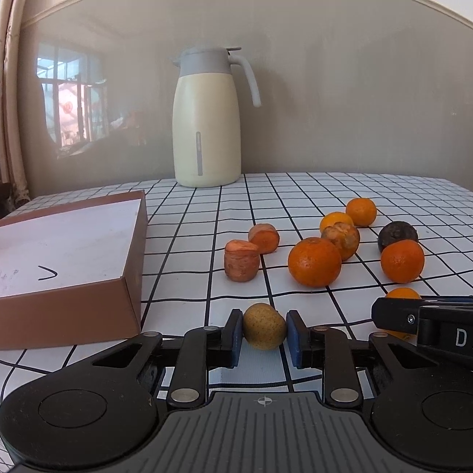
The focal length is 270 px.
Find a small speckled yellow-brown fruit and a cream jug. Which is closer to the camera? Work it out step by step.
Small speckled yellow-brown fruit: pixel (264, 326), depth ≈ 13.3 cm
Cream jug: pixel (207, 120), depth ≈ 43.1 cm
Compare the depths: 13.3 < 43.1
Answer: small speckled yellow-brown fruit
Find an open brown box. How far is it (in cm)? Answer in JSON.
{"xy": [131, 291], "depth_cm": 15.7}
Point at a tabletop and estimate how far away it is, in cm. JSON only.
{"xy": [338, 189], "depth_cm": 47.7}
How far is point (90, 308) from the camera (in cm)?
13.8
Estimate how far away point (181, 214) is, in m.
0.364
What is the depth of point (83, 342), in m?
0.147
